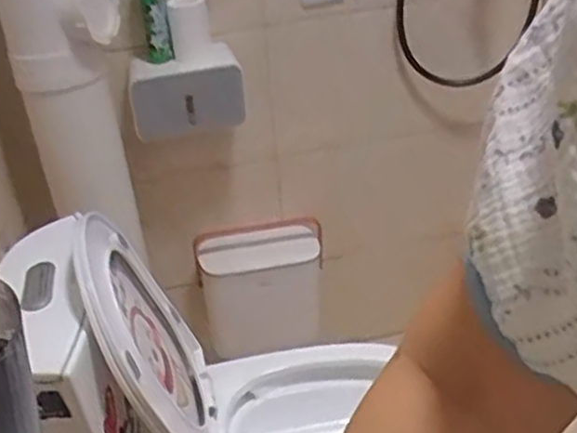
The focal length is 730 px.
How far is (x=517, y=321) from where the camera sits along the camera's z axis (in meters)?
0.289

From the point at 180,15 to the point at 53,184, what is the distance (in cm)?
41.3

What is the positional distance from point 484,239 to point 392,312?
1588 mm

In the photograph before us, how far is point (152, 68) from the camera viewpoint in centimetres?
134.6

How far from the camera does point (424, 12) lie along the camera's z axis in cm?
149.6

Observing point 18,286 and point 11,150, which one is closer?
point 18,286

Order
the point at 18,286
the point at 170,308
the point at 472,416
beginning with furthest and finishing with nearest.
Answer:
the point at 170,308
the point at 18,286
the point at 472,416

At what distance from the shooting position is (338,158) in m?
1.662

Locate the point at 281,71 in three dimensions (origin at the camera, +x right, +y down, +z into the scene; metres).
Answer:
(-0.014, -0.294, 1.488)

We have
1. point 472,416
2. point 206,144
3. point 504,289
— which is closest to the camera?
point 504,289

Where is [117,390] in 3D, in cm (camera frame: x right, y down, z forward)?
(-22.6, 23.1, 94.9)

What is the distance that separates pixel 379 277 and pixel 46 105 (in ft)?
3.062

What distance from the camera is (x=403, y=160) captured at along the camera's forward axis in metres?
1.795

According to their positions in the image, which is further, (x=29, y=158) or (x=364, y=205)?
(x=364, y=205)

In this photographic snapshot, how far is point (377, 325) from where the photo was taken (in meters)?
1.849

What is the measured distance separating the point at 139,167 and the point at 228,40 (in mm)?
352

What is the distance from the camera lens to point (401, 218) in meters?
1.831

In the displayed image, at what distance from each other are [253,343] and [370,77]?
2.242 ft

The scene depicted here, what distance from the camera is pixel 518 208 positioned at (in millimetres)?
298

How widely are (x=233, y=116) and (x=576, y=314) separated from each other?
1231mm

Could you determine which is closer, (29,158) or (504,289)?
(504,289)

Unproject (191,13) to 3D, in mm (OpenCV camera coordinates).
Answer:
(-182, -381, 1371)

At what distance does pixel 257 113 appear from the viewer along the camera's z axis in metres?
1.494
